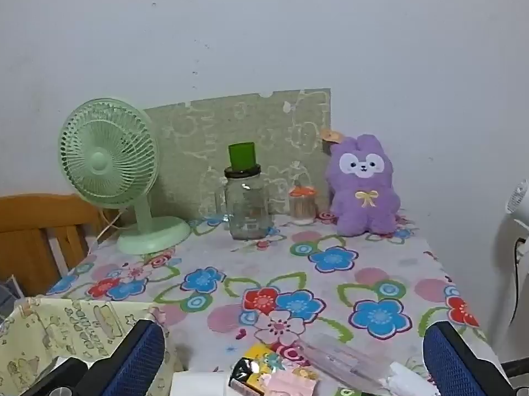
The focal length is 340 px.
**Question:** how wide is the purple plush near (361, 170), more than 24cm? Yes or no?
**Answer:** no

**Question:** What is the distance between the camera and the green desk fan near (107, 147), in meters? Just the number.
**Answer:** 0.522

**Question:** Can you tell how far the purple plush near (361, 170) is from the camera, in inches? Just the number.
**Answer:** 25.6

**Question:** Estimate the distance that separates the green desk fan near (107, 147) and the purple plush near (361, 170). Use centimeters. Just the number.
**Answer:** 47.9

